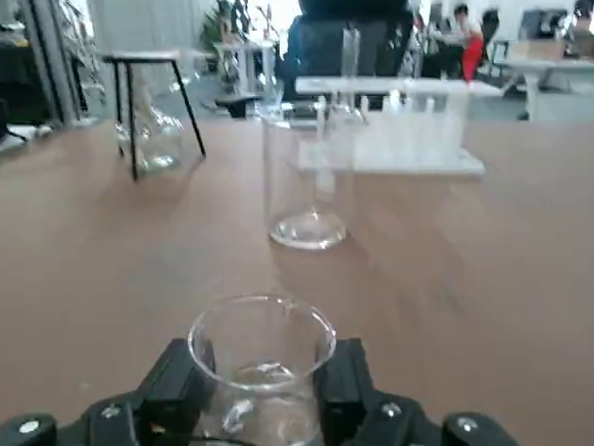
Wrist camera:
<question>I want to know how far the graduated cylinder at (305, 187) is from the camera. I need it in centimeters.</question>
<answer>approximately 29.2cm</answer>
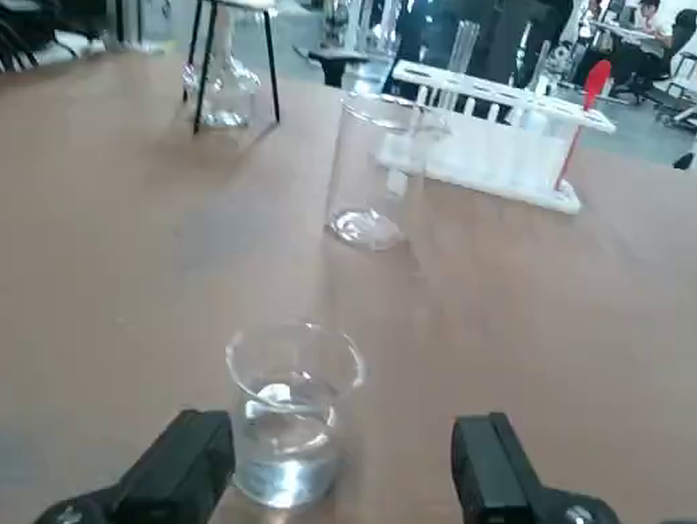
<question>I want to know how far the spot at (560, 186) is from the camera. I need it in centimeters.</question>
<answer>approximately 55.2cm</answer>
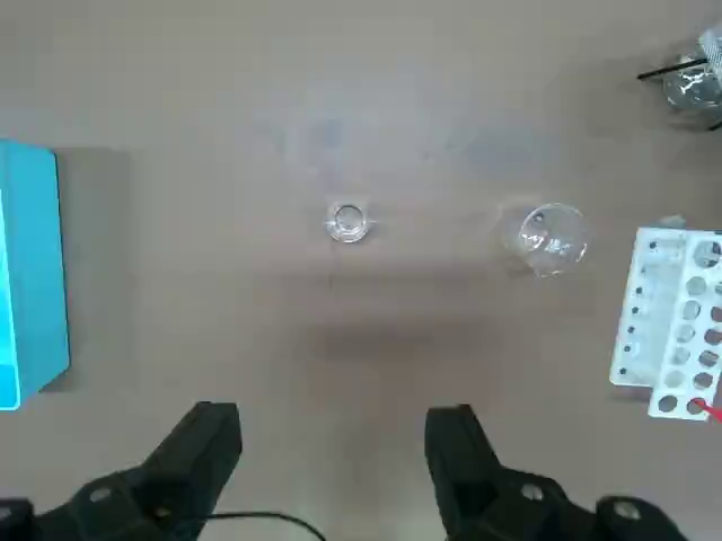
<question>I want to know how far the graduated cylinder at (350, 221) is from the camera. I need it in centimeters.</question>
<answer>approximately 57.1cm</answer>
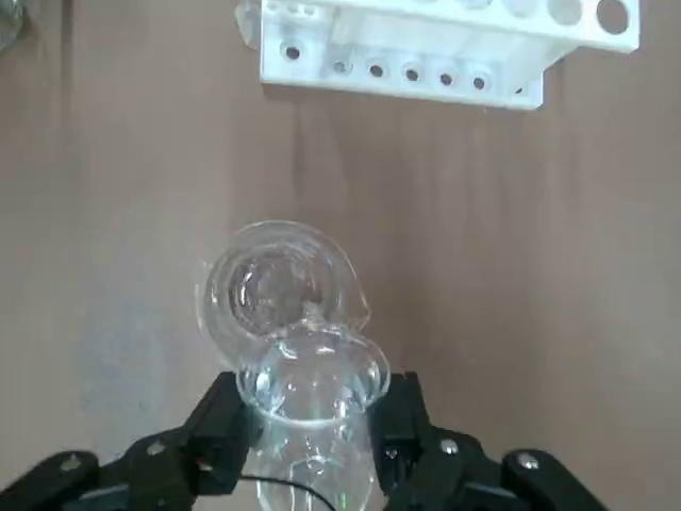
<question>I want to know how far the spot at (316, 64) is from the camera. I need it in centimeters.</question>
<answer>approximately 29.4cm</answer>
